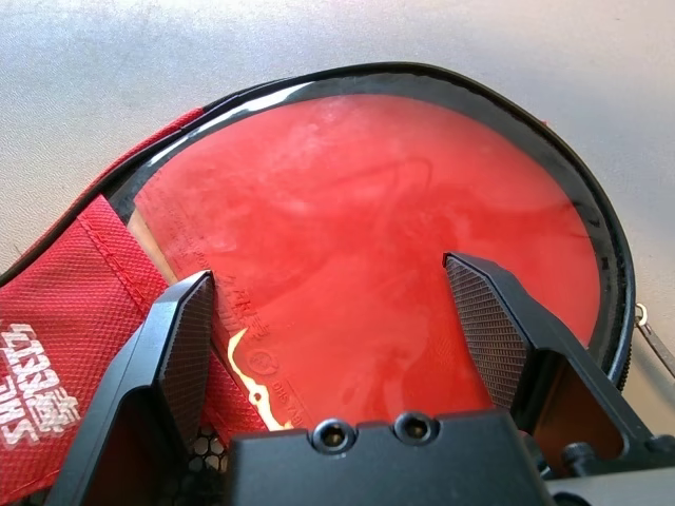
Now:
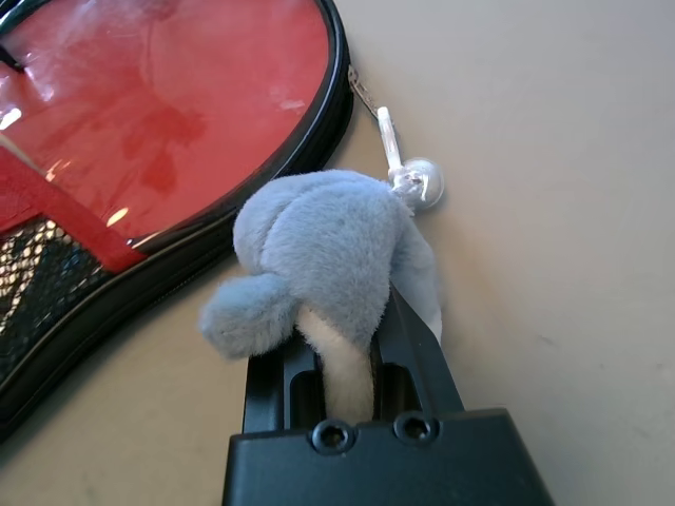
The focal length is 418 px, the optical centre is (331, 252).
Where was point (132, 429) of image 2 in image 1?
out of view
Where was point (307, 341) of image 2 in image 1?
out of view
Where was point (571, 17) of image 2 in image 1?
out of view
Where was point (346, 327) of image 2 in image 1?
out of view
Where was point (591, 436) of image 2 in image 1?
out of view
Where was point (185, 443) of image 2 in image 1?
out of view
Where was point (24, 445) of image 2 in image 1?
out of view
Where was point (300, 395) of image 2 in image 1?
on the gripper
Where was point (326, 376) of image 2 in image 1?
out of view
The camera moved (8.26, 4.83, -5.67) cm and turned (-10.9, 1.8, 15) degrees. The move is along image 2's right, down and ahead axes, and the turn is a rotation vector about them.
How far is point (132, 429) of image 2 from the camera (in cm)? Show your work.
Match in image 1: out of view, so can't triangulate
Depth ≈ 17.0 cm
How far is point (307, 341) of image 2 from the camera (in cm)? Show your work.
Match in image 1: out of view, so can't triangulate
Depth ≈ 9.9 cm
